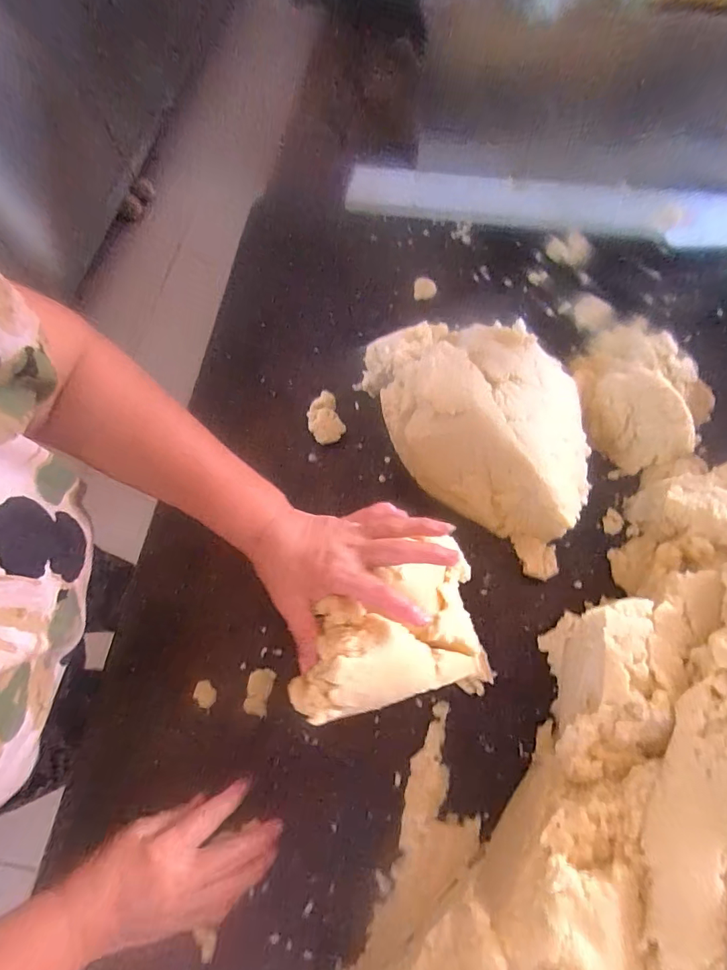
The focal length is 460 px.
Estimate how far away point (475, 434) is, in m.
0.444
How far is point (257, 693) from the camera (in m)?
0.447
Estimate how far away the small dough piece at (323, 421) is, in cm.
57.8
